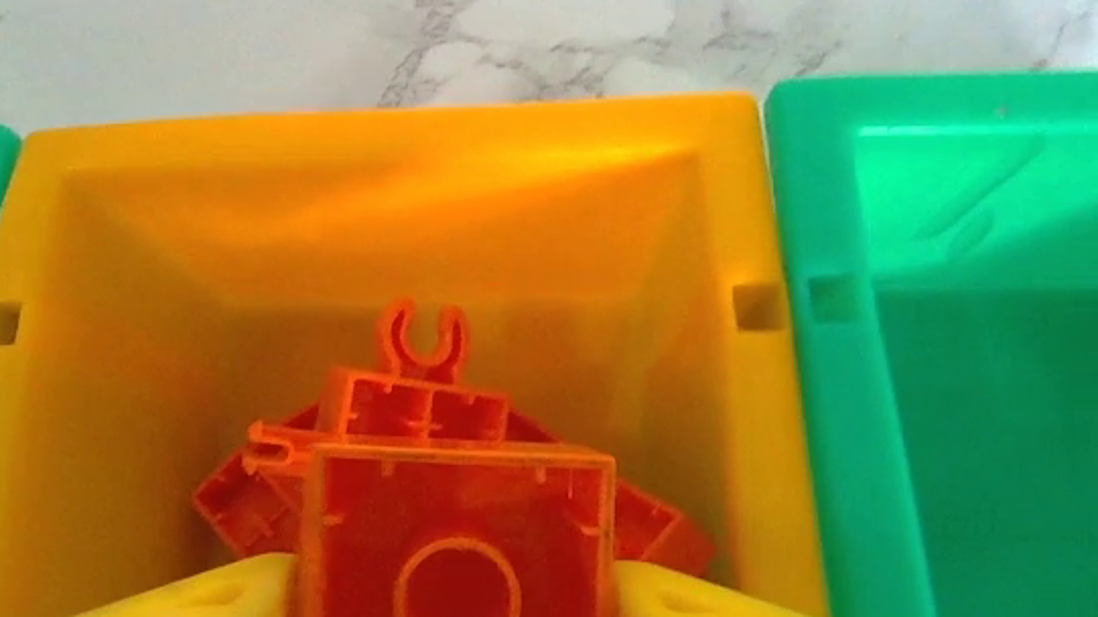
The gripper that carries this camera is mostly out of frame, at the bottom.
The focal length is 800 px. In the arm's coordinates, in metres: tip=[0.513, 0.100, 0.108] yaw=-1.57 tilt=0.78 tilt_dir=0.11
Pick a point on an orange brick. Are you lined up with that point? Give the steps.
Orange brick: at (453, 591)
Going straight down, the gripper lands at: (453, 601)
Offset right in the image ≈ 0.001 m
Offset up in the image ≈ 0.001 m
Image right, in the arm's axes = (cos(yaw), sin(yaw)) = (cos(-1.57), sin(-1.57)) = (0.001, -1.000)
Image up, in the arm's axes = (-sin(yaw), cos(yaw)) = (1.000, 0.001)
Move = offset right × image right + offset up × image up = 0.001 × (0.001, -1.000) + 0.001 × (1.000, 0.001) = (0.001, -0.001) m
Target = tip + move = (0.513, 0.100) + (0.001, -0.001) = (0.514, 0.099) m
Distance to move = √(0.001² + (-0.001)²) = 0.001 m
Lined up (within 0.02 m)? 0.001 < 0.02, so yes
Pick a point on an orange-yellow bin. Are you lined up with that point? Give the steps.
Orange-yellow bin: at (104, 266)
Going straight down, the gripper lands at: (453, 601)
Offset right in the image ≈ -0.062 m
Offset up in the image ≈ 0.052 m
Image right, in the arm's axes = (cos(yaw), sin(yaw)) = (cos(-1.57), sin(-1.57)) = (0.001, -1.000)
Image up, in the arm's axes = (-sin(yaw), cos(yaw)) = (1.000, 0.001)
Move = offset right × image right + offset up × image up = -0.062 × (0.001, -1.000) + 0.052 × (1.000, 0.001) = (0.052, 0.062) m
Target = tip + move = (0.513, 0.100) + (0.052, 0.062) = (0.565, 0.162) m
Distance to move = √(0.052² + 0.062²) = 0.081 m
Lined up (within 0.02 m)? 0.081 ≥ 0.02, so no
